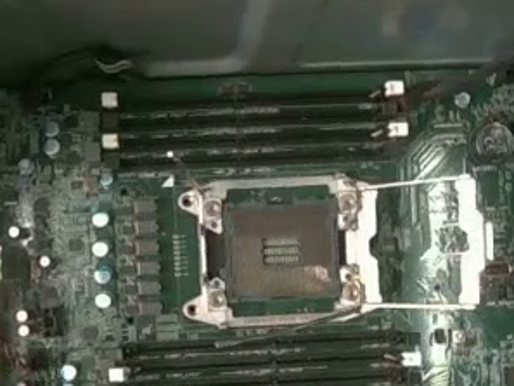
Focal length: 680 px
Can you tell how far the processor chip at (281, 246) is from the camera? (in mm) Roughly 355 millimetres
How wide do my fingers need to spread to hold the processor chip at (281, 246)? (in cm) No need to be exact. Roughly 6 centimetres
